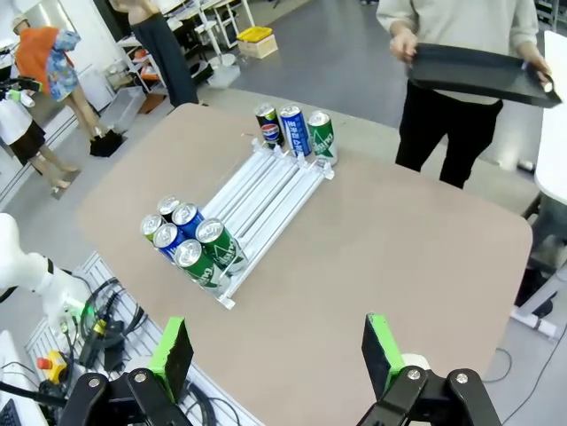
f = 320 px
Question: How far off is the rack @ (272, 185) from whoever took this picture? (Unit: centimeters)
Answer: 75.4 centimeters.

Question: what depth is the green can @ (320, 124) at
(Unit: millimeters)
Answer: 652 millimeters.

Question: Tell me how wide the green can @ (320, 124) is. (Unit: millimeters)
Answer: 49 millimeters.

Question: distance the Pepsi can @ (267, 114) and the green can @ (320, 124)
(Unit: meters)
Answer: 0.161 meters.

